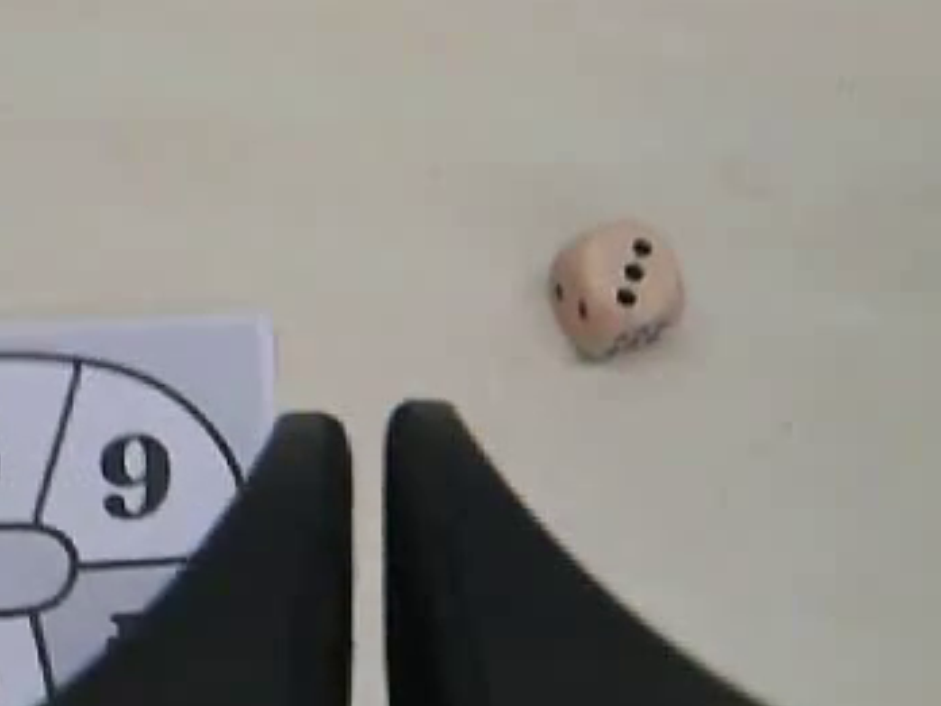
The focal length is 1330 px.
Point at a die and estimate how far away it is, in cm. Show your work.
Position in the image: (615, 274)
Endpoints: (556, 311), (676, 263)
Apparent span = √((676 − 556)² + (311 − 263)²) = 129 px
Physical span ≈ 3.6 cm
Depth = focal length × physical span / apparent span = 1330 × 3.6 / 129 = 37.1 cm
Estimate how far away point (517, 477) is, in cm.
37.3
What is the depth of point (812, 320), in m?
0.40
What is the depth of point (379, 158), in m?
0.41
